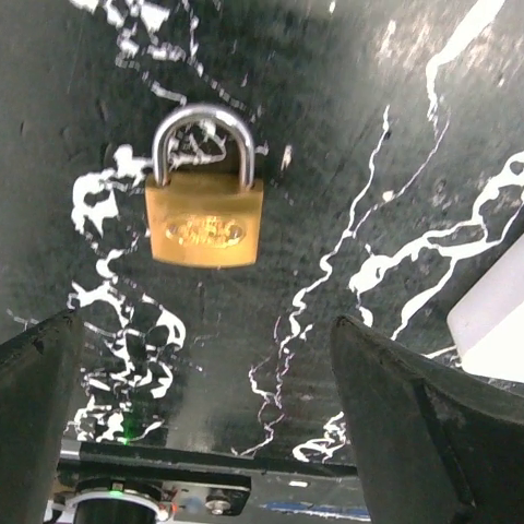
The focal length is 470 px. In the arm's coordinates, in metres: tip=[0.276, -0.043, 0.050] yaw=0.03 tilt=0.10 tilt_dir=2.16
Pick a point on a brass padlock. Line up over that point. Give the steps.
Brass padlock: pixel (202, 204)
Where the gripper would land: (208, 269)
Gap right in the picture ≈ -0.002 m
Gap up in the picture ≈ 0.028 m
Picture right, in the arm's axes = (cos(yaw), sin(yaw)) = (cos(0.03), sin(0.03)) = (1.000, 0.030)
Picture up, in the arm's axes = (-sin(yaw), cos(yaw)) = (-0.030, 1.000)
Move = gap right × picture right + gap up × picture up = -0.002 × (1.000, 0.030) + 0.028 × (-0.030, 1.000) = (-0.003, 0.028) m
New position = tip + move = (0.276, -0.043) + (-0.003, 0.028) = (0.273, -0.015) m
Distance to move = √((-0.003)² + 0.028²) = 0.028 m
Lined up already (within 0.02 m)? 0.028 ≥ 0.02, so no
